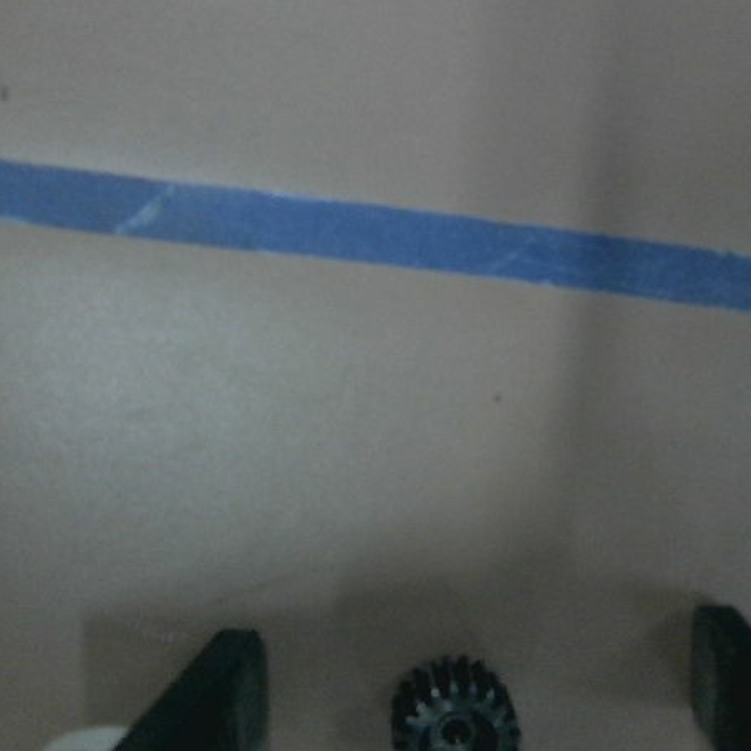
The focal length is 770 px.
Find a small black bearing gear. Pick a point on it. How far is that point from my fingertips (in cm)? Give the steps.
Where the fingertips would meet: pixel (466, 631), depth ~ 16.0 cm
Small black bearing gear: pixel (453, 710), depth ~ 13.3 cm
Forward = object depth - fingertip depth = 13.3 - 16.0 = -2.7 cm
Right of the fingertips ~ -0.4 cm
Down from the fingertips ~ 0.4 cm
Distance = sqrt(forward**2 + right**2 + down**2) = sqrt((-2.7)**2 + (-0.4)**2 + 0.4**2) = 2.8 cm
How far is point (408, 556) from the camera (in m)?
0.14
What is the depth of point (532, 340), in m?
0.14
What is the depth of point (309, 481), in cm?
13.5
